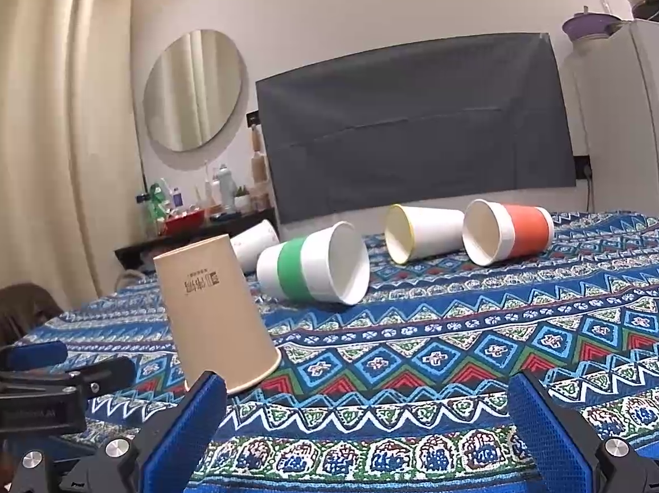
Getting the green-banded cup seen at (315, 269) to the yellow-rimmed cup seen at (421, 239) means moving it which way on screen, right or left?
Right.
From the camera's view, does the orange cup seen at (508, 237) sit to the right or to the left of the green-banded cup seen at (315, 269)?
Right.
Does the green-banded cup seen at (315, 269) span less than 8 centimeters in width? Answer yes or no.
Yes.
